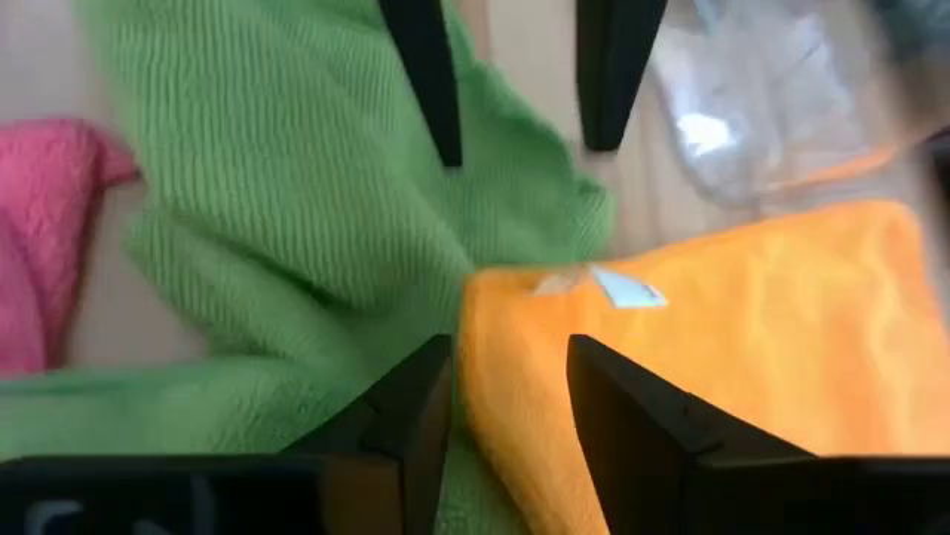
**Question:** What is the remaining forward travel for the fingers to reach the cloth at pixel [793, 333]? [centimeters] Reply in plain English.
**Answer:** 9.7 cm in the pointing direction.

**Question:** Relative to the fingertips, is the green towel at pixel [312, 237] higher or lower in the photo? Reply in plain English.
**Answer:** In the photo, the green towel at pixel [312, 237] appears higher than the fingertips.

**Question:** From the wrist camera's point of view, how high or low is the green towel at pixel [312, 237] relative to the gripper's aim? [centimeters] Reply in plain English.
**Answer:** Moving 2.4 cm up aligns it.

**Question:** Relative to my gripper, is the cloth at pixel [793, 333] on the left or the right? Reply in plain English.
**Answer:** I'd say right.

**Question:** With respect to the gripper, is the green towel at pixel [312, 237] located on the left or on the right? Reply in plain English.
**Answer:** It's left for the green towel at pixel [312, 237].

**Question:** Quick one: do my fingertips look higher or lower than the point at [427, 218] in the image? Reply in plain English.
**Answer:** In the image, the fingertips appear lower than the point at [427, 218].

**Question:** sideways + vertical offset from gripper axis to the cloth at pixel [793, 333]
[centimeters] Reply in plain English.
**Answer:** Move the gripper 13.5 cm right and 4.7 cm down.

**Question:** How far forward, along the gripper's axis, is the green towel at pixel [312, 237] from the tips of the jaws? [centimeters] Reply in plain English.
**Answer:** The green towel at pixel [312, 237]: 0.9 cm.

